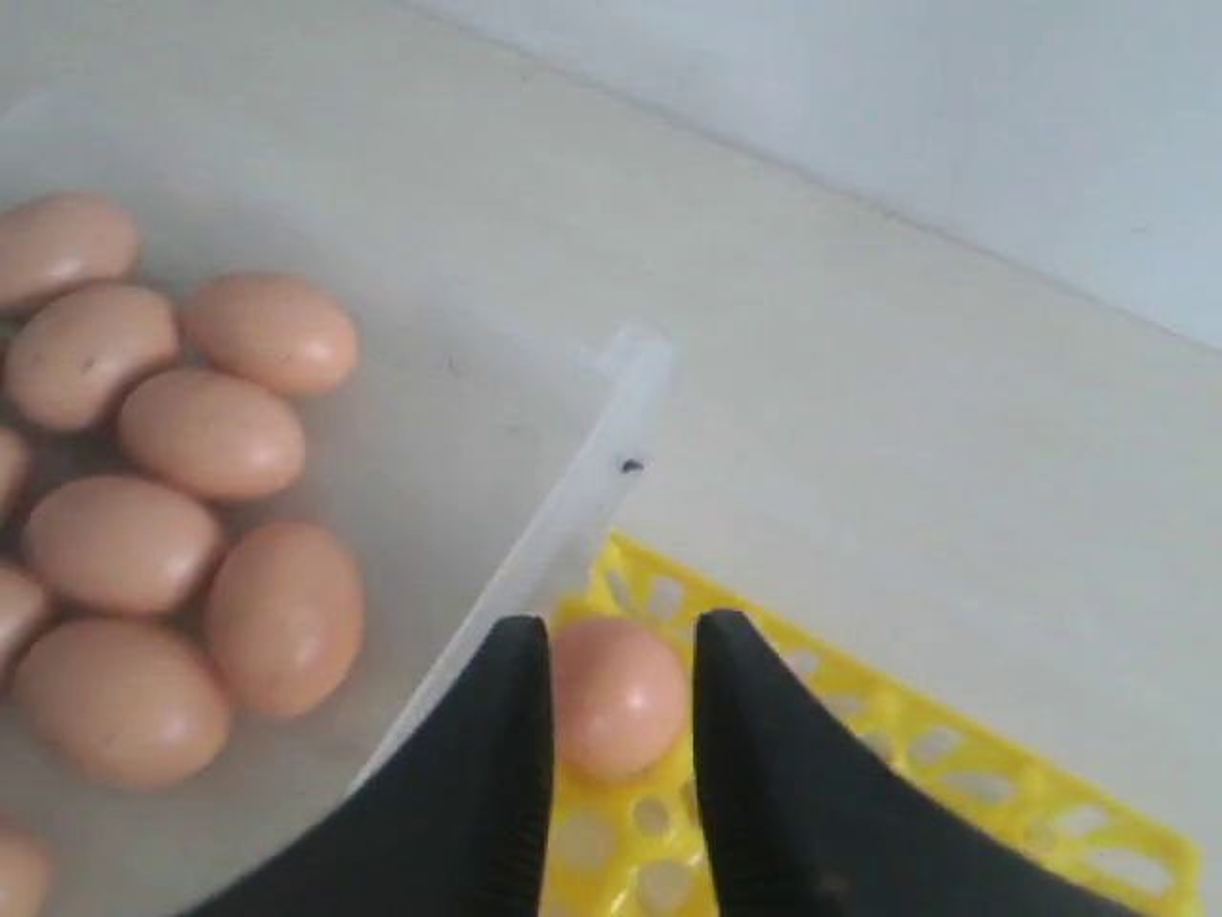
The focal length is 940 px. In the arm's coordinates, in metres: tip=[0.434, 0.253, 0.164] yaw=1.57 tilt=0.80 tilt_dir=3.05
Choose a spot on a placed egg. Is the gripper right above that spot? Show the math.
Placed egg: at (615, 692)
Spot straight below the gripper: (536, 790)
Gap right in the picture ≈ 0.015 m
Gap up in the picture ≈ 0.018 m
Picture right, in the arm's axes = (cos(yaw), sin(yaw)) = (cos(1.57), sin(1.57)) = (0.001, 1.000)
Picture up, in the arm's axes = (-sin(yaw), cos(yaw)) = (-1.000, 0.001)
Move = gap right × picture right + gap up × picture up = 0.015 × (0.001, 1.000) + 0.018 × (-1.000, 0.001) = (-0.018, 0.015) m
Target = tip + move = (0.434, 0.253) + (-0.018, 0.015) = (0.416, 0.268) m
Length of the move = √((-0.018)² + 0.015²) = 0.023 m
Lined up (within 0.02 m)? 0.023 ≥ 0.02, so no
